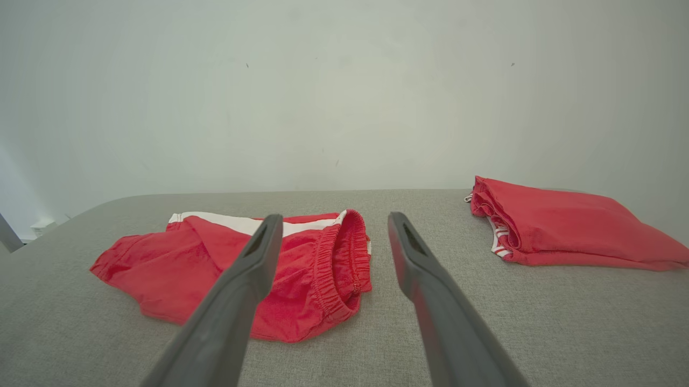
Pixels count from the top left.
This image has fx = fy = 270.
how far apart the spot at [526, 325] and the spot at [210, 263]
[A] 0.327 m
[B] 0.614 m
[A] 0.327 m
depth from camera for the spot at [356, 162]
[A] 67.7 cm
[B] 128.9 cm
[A] 67.7 cm
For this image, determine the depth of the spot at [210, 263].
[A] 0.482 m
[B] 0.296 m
[B] 0.296 m
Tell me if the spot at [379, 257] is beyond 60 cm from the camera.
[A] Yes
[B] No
[B] No
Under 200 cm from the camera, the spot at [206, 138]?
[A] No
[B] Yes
[B] Yes
